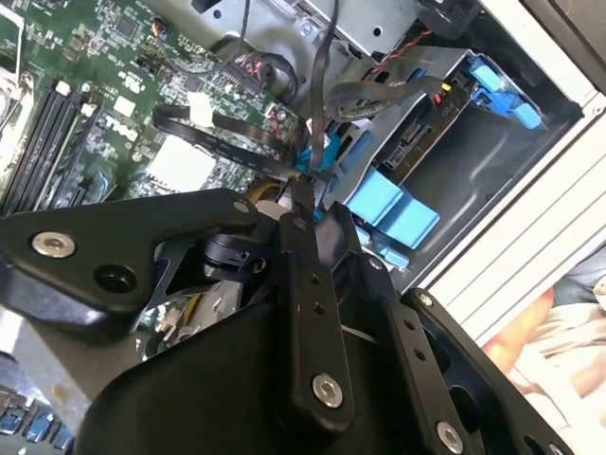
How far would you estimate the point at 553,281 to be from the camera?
0.467 m

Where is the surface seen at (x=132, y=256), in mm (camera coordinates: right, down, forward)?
(-33, 6, 73)

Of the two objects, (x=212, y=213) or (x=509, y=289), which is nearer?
(x=212, y=213)

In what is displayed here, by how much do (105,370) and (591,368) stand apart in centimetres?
79.0

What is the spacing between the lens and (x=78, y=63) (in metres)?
0.280

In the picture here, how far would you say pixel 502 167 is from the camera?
222 mm

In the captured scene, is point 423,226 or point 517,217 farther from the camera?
point 517,217

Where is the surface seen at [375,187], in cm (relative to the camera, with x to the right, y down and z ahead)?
(4.0, -2.2, 20.4)

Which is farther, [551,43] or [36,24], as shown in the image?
[36,24]

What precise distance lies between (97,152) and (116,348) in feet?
0.962

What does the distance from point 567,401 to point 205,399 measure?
28.70 inches

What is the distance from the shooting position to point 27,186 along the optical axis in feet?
1.006

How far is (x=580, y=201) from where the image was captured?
41.2 cm

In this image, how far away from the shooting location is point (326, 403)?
6.2 centimetres

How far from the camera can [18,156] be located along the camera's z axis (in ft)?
0.983

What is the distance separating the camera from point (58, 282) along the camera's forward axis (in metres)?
0.061

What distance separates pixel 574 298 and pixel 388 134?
0.678 metres
